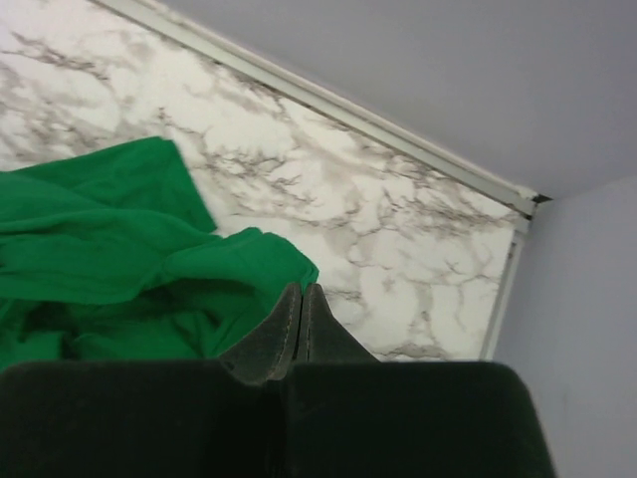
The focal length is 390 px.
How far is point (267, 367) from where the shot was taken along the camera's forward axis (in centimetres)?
7.4

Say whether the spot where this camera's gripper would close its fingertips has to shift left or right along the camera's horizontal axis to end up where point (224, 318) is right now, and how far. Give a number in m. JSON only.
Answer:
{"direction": "left", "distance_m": 0.081}

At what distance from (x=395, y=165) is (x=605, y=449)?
35.8 cm

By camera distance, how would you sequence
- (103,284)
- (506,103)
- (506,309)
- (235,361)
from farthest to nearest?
(506,309) > (506,103) > (103,284) > (235,361)

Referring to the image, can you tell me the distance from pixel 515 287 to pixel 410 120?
26.2 centimetres

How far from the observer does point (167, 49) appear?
1.451 ft

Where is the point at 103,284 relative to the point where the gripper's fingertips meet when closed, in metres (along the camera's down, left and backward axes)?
(0.015, 0.171, -0.165)

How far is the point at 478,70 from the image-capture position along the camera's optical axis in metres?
0.378

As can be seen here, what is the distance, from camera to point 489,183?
1.727ft

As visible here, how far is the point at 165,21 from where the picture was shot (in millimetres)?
446

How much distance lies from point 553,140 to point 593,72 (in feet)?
0.349

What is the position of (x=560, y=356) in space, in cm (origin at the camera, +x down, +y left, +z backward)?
(12.9, -26.8, -43.3)

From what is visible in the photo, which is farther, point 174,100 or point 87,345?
point 174,100

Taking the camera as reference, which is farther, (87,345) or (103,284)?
(87,345)

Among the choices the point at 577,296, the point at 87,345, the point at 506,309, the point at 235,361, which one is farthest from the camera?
the point at 506,309

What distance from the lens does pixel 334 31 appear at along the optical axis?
0.399m

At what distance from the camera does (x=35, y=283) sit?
29.6 cm

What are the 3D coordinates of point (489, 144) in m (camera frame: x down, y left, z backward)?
(-0.119, -0.207, -0.480)

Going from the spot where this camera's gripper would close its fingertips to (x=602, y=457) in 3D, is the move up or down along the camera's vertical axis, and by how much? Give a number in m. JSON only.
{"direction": "down", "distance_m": 0.178}

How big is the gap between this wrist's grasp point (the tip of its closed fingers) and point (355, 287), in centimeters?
31.1

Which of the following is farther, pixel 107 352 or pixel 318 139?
pixel 318 139

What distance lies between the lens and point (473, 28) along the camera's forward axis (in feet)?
1.104

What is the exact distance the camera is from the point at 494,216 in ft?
1.685

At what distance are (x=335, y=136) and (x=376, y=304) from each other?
0.678ft

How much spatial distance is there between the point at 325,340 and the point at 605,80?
38.6 centimetres

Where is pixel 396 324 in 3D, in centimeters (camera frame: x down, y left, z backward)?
(9.8, -8.9, -46.0)

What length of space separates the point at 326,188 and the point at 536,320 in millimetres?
307
